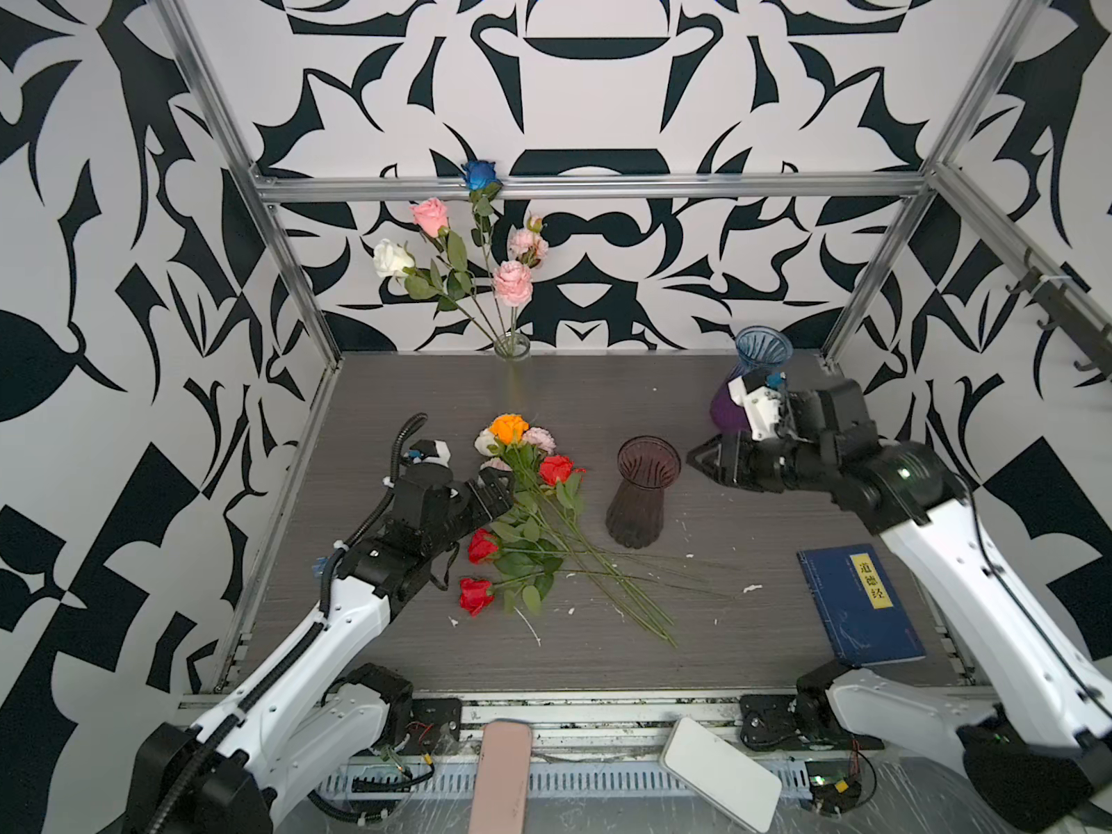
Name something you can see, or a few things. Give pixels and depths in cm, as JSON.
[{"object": "white rose flower", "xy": [391, 258], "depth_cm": 76.6}, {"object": "clear glass vase", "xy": [511, 345], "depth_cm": 99.9}, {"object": "pink rose flower", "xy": [433, 215], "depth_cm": 84.2}, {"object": "red rose", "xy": [555, 470], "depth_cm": 97.8}, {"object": "maroon glass vase", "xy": [647, 465], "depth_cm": 84.4}, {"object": "red rose", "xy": [475, 594], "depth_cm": 83.8}]
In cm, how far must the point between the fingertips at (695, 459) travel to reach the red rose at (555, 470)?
33.5
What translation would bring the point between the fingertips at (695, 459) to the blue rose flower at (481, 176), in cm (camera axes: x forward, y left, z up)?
17.7, 31.2, 45.6
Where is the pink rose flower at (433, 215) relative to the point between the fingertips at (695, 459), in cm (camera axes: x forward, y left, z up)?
13.6, 38.4, 37.7
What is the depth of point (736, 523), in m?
0.97
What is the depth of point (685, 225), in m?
1.04
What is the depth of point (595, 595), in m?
0.88
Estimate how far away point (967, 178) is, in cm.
88.0
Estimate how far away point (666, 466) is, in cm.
82.5
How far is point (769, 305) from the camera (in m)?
1.19
